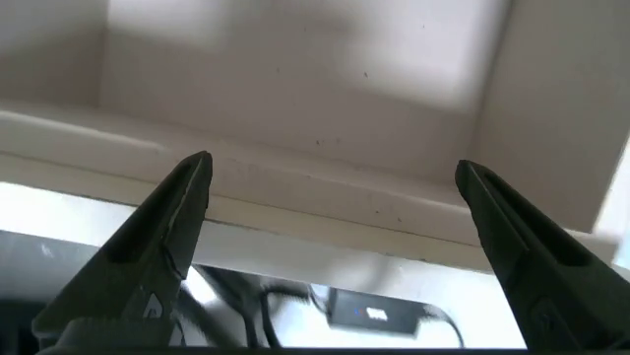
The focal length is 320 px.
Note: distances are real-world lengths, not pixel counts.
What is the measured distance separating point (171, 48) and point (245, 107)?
0.073m

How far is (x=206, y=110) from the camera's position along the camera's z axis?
261 mm

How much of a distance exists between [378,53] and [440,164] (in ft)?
0.354

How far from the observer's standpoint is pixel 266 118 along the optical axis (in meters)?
0.267

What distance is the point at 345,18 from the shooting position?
26.6cm

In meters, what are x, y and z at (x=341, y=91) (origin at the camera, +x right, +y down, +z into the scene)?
(0.024, -0.073, 0.275)

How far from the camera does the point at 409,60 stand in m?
0.277

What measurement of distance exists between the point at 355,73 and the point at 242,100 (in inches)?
3.87

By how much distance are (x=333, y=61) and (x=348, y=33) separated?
0.026 meters

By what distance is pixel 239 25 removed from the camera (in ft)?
0.870

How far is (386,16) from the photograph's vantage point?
0.879 ft

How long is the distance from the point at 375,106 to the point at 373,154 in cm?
4.2

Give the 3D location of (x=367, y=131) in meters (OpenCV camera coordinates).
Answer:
(0.046, -0.039, 0.273)

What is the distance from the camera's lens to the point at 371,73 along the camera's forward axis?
27.7 centimetres

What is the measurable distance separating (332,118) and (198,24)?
0.133 meters

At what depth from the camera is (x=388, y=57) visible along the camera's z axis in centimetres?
27.6

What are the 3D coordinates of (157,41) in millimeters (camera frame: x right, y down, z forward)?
(-122, -107, 253)

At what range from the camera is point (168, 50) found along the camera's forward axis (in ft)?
0.835
